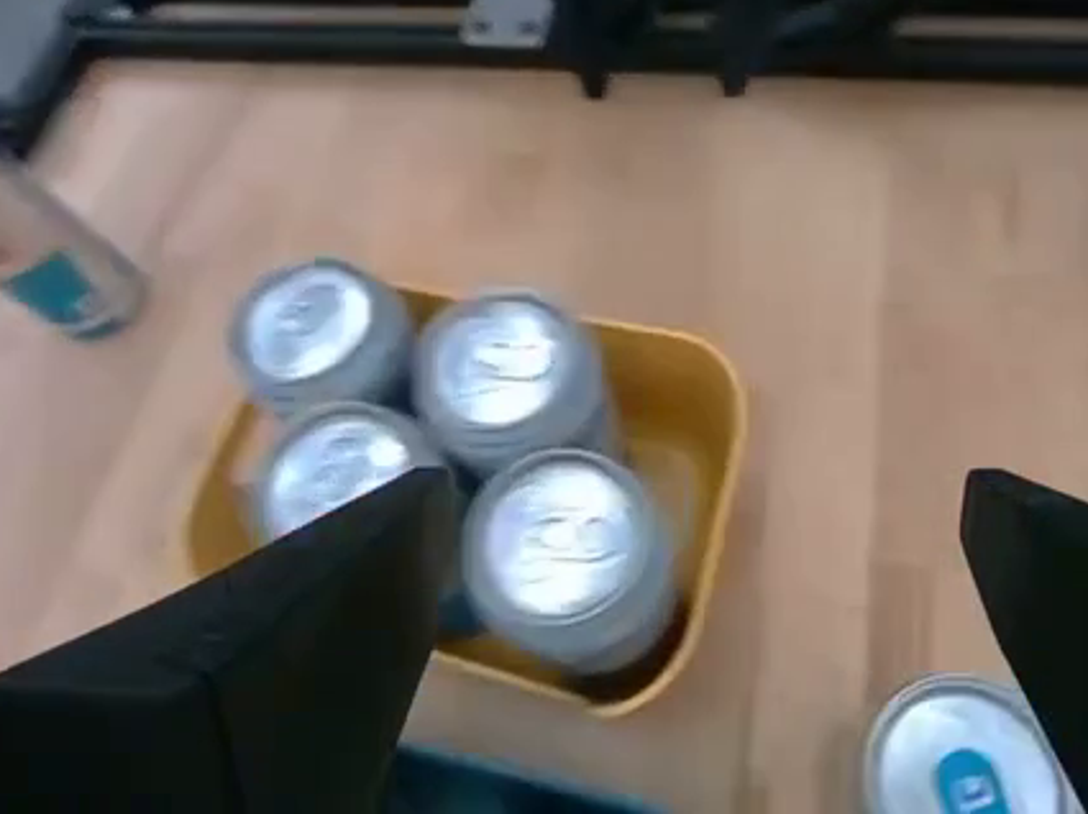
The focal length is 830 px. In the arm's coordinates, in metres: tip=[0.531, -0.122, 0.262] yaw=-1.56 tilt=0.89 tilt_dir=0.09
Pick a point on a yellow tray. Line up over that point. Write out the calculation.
Yellow tray: pixel (679, 395)
Going straight down, the gripper lands at: (740, 736)
Gap right in the image ≈ -0.020 m
Gap up in the image ≈ 0.130 m
Image right, in the arm's axes = (cos(yaw), sin(yaw)) = (cos(-1.56), sin(-1.56)) = (0.011, -1.000)
Image up, in the arm's axes = (-sin(yaw), cos(yaw)) = (1.000, 0.011)
Move = gap right × image right + gap up × image up = -0.020 × (0.011, -1.000) + 0.130 × (1.000, 0.011) = (0.130, 0.021) m
New position = tip + move = (0.531, -0.122) + (0.130, 0.021) = (0.661, -0.101) m
Length of the move = √(0.130² + 0.021²) = 0.132 m
Lined up already (within 0.02 m)? 0.132 ≥ 0.02, so no
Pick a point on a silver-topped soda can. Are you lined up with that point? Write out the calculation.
Silver-topped soda can: pixel (321, 339)
Going straight down, the gripper lands at: (740, 736)
Gap right in the image ≈ -0.142 m
Gap up in the image ≈ 0.117 m
Image right, in the arm's axes = (cos(yaw), sin(yaw)) = (cos(-1.56), sin(-1.56)) = (0.011, -1.000)
Image up, in the arm's axes = (-sin(yaw), cos(yaw)) = (1.000, 0.011)
Move = gap right × image right + gap up × image up = -0.142 × (0.011, -1.000) + 0.117 × (1.000, 0.011) = (0.115, 0.143) m
New position = tip + move = (0.531, -0.122) + (0.115, 0.143) = (0.646, 0.021) m
Length of the move = √(0.115² + 0.143²) = 0.184 m
Lined up (within 0.02 m)? 0.184 ≥ 0.02, so no
